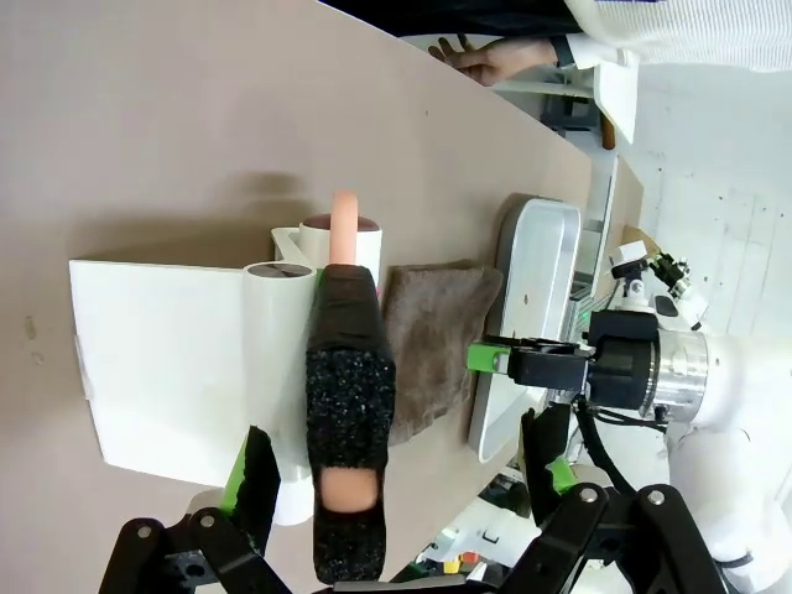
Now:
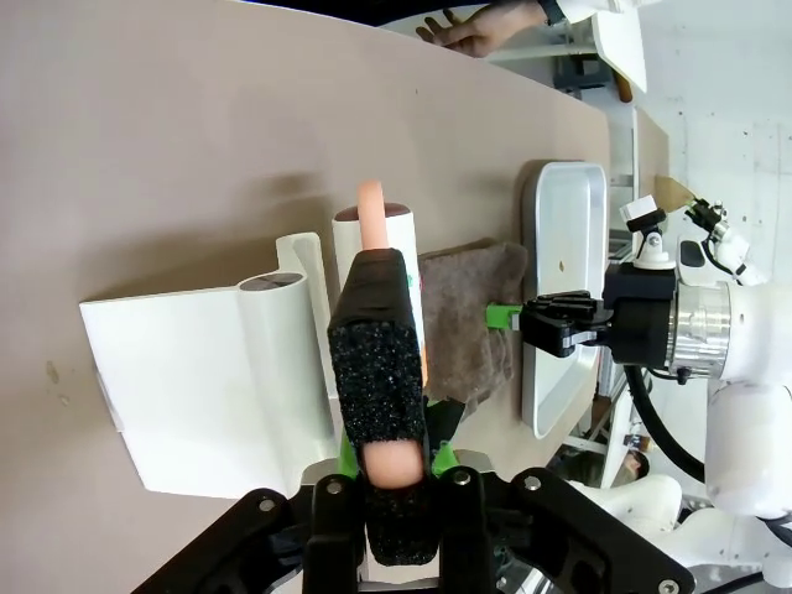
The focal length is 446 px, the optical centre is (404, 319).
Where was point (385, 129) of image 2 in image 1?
[391, 140]
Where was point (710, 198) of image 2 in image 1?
[676, 255]
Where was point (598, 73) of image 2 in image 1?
[585, 117]
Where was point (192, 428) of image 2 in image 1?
[166, 408]
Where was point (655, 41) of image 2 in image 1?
[648, 95]
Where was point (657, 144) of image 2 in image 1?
[632, 195]
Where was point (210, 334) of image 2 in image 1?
[205, 315]
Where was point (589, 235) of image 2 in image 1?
[556, 274]
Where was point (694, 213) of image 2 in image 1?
[658, 266]
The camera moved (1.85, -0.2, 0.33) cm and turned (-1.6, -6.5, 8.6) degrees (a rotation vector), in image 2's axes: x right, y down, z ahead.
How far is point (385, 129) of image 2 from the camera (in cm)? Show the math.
Match in image 1: (391, 140)
Lens distortion: too large to triangulate
Estimated depth ≈ 29.6 cm
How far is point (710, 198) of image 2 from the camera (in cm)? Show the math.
Match in image 1: (676, 255)
Lens distortion: too large to triangulate
Estimated depth ≈ 269.4 cm
